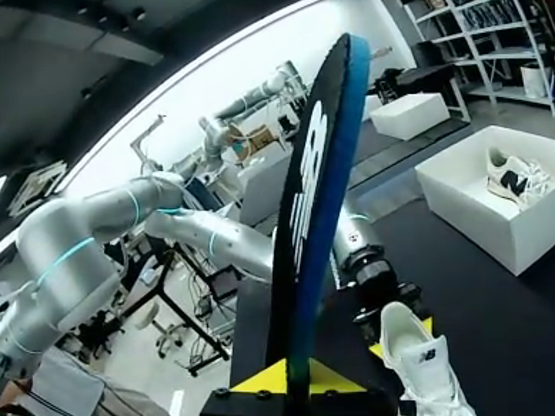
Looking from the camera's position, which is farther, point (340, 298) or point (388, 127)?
point (388, 127)

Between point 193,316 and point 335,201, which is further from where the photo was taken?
point 193,316

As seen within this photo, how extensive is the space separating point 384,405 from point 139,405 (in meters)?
1.499

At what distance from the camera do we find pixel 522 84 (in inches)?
108.38

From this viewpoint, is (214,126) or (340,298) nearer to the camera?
(340,298)

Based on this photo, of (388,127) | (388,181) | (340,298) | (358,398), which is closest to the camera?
(358,398)

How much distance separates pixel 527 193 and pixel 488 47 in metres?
4.076

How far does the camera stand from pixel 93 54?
3.212m

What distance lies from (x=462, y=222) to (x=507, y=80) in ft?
13.351

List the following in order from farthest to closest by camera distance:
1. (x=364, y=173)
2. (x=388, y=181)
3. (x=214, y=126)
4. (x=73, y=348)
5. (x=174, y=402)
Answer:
(x=73, y=348) > (x=174, y=402) > (x=214, y=126) > (x=364, y=173) > (x=388, y=181)

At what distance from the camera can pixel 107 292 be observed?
1.264 ft

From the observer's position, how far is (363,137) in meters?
1.836

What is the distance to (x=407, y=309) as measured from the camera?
41.7cm

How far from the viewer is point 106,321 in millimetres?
3921

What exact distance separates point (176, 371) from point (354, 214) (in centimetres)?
233.6

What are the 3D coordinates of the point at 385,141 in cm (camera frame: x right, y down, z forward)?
(58.0, -37.5, 153.3)

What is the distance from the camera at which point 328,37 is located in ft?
13.449

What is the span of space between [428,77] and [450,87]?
503 mm

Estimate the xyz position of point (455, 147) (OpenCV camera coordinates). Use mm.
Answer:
(487, -185, 717)

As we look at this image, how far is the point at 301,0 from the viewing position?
3865 millimetres

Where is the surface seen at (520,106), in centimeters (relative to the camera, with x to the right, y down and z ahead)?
(290.1, -140.5, 263.9)

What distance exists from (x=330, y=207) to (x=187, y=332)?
2928mm

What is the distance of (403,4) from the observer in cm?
365.7
